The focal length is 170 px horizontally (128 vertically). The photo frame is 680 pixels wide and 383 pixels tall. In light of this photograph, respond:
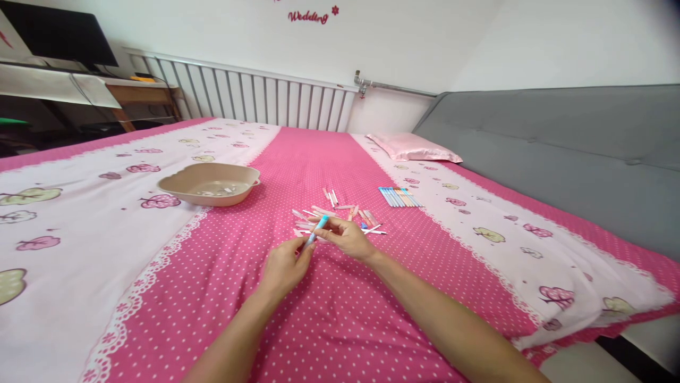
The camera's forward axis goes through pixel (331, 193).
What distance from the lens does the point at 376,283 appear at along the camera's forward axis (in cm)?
31.7

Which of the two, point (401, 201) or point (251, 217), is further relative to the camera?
point (401, 201)

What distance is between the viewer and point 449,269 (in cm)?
37.0

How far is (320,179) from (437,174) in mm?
722

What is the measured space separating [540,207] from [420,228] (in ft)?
2.263

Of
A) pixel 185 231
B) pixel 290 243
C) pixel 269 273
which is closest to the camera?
pixel 269 273

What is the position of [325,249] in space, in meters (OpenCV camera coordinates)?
(-0.013, 0.165, 0.373)

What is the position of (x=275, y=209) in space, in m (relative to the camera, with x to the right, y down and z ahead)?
(-0.163, 0.062, 0.483)

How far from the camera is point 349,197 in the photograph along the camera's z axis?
59.6 cm

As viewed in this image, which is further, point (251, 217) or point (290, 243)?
point (251, 217)

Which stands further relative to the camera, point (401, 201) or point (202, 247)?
point (401, 201)

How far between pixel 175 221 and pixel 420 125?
2103 mm

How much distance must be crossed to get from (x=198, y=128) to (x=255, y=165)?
81.7 centimetres

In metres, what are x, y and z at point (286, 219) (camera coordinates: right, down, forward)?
(-0.123, 0.092, 0.456)

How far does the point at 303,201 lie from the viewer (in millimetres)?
544

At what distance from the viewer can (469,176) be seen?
1.005 meters

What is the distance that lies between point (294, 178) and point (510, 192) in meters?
1.066

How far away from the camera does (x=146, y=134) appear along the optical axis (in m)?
0.894

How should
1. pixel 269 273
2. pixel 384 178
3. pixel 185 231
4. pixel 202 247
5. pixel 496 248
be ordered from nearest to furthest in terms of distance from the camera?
pixel 269 273 → pixel 202 247 → pixel 185 231 → pixel 496 248 → pixel 384 178

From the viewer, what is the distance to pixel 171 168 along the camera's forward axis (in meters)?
0.611

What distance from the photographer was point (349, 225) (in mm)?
291

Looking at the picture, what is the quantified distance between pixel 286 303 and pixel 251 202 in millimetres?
347

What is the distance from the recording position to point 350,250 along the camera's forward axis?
10.56 inches
